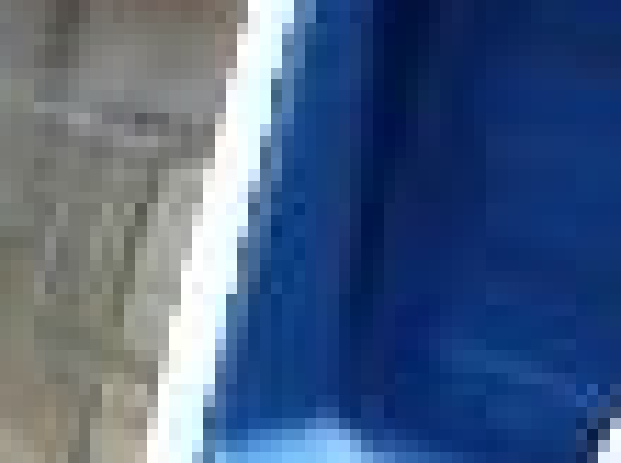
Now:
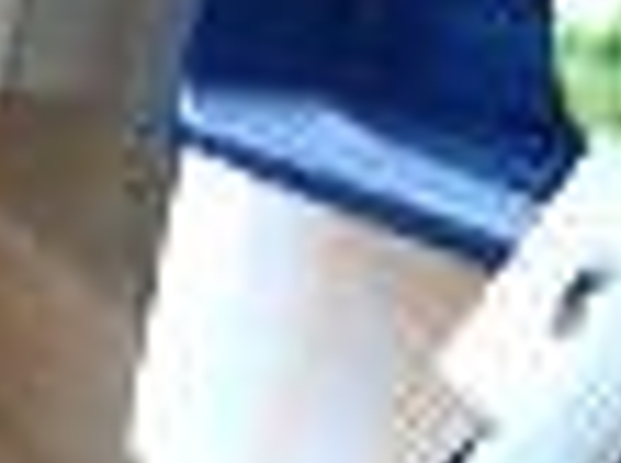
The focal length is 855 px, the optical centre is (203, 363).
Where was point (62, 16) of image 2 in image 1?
out of view
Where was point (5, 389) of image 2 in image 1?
out of view
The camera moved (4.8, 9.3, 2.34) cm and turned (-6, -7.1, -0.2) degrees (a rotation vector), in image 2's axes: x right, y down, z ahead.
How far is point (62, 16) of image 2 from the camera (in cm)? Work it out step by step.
Same point in image 1: out of view, so can't triangulate
Depth by eye ≈ 108.7 cm
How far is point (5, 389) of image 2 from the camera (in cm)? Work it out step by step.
Same point in image 1: out of view, so can't triangulate
Depth by eye ≈ 217.9 cm
